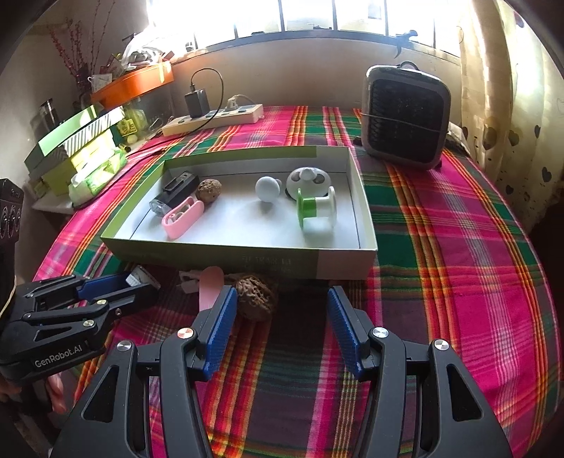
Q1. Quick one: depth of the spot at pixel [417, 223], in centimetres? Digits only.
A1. 18.1

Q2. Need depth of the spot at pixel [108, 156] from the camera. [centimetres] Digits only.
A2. 32.5

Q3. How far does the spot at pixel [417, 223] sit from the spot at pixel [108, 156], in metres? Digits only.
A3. 0.536

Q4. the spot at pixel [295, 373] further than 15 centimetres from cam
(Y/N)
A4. N

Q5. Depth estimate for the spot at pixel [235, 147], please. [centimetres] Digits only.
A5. 32.4

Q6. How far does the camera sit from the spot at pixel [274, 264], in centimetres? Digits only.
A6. 14.2

